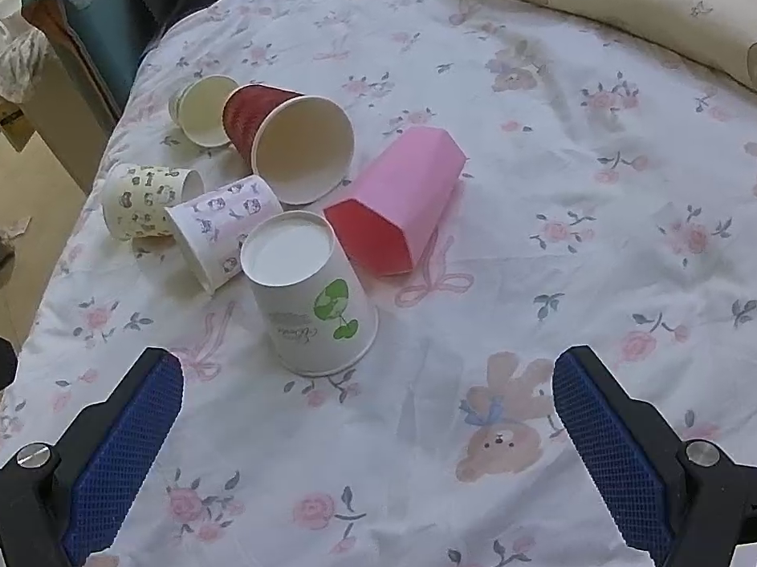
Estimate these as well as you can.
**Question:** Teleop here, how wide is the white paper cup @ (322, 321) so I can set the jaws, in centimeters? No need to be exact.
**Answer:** 5 cm

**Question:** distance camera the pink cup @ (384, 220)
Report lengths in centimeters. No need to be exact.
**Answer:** 29 cm

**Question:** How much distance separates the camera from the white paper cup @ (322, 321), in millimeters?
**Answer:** 262 mm

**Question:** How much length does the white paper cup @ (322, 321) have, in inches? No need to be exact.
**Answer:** 4 in

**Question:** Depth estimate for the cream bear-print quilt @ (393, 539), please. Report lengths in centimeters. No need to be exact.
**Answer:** 20 cm

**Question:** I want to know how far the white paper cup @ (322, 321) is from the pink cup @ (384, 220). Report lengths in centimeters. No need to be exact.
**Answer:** 7 cm

